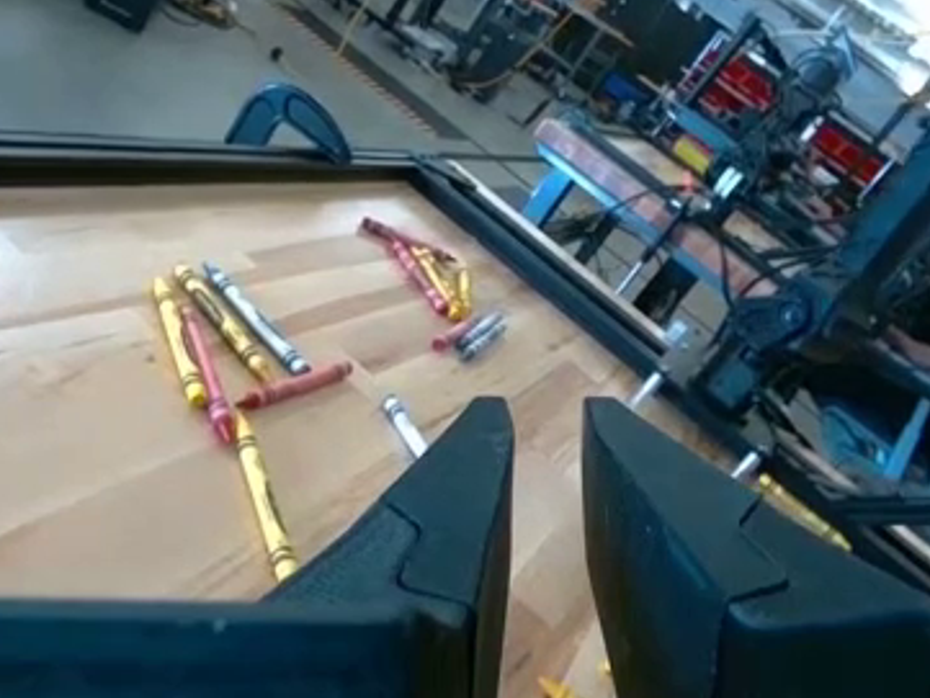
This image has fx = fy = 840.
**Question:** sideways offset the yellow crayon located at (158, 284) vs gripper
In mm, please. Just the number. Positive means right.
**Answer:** -174

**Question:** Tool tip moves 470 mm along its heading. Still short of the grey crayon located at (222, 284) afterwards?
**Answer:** nope

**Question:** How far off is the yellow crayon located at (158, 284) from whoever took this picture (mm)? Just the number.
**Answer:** 426

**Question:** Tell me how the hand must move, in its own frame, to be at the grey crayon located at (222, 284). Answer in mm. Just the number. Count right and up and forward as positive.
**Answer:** [-151, -95, 336]

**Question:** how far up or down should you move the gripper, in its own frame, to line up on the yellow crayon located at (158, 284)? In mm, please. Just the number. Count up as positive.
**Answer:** -85

